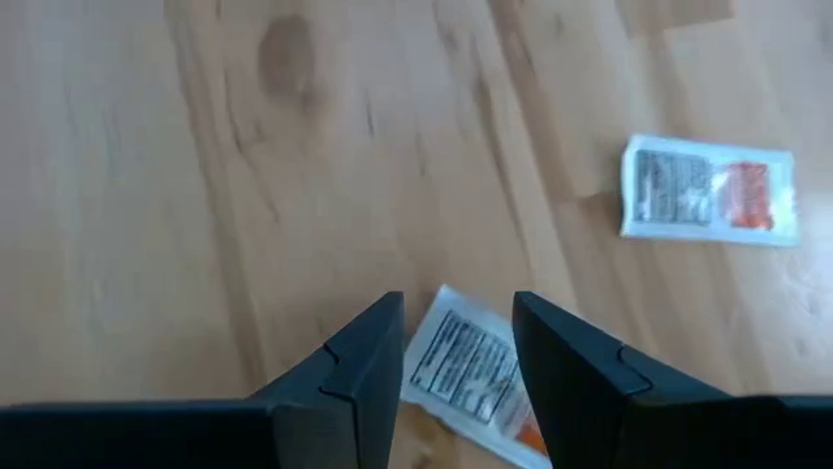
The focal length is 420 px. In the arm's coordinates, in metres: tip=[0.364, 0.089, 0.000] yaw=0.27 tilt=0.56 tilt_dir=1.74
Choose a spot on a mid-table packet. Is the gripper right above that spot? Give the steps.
Mid-table packet: pixel (471, 371)
Where the gripper would land: (458, 308)
Error right in the picture ≈ 0.004 m
Error up in the picture ≈ -0.018 m
Picture right, in the arm's axes = (cos(yaw), sin(yaw)) = (cos(0.27), sin(0.27)) = (0.964, 0.267)
Picture up, in the arm's axes = (-sin(yaw), cos(yaw)) = (-0.267, 0.964)
Move = error right × picture right + error up × picture up = 0.004 × (0.964, 0.267) + (-0.018) × (-0.267, 0.964) = (0.009, -0.016) m
New position = tip + move = (0.364, 0.089) + (0.009, -0.016) = (0.373, 0.073) m
Length of the move = √(0.009² + (-0.016)²) = 0.018 m
Lined up (within 0.02 m)? 0.018 < 0.02, so yes
